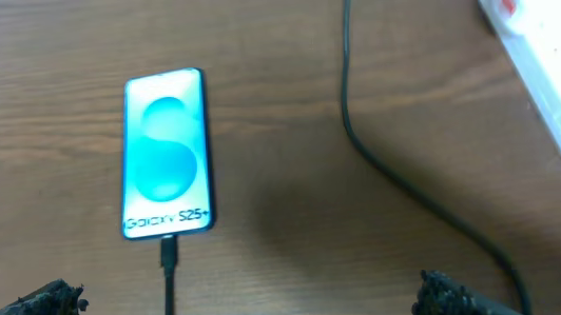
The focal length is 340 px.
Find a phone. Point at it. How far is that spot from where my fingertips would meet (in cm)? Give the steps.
Where the fingertips would meet: pixel (237, 314), depth ≈ 9.5 cm
Phone: pixel (168, 193), depth ≈ 27.8 cm
Forward = object depth − fingertip depth = 27.8 − 9.5 = 18.3 cm
Right of the fingertips ≈ -5.7 cm
Down from the fingertips ≈ -3.1 cm
Straight-line distance = √(forward² + right² + down²) = √(18.3² + (-5.7)² + (-3.1)²) = 19.4 cm
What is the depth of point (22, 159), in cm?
32.0
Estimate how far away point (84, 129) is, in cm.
32.3
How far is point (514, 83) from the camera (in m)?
0.283
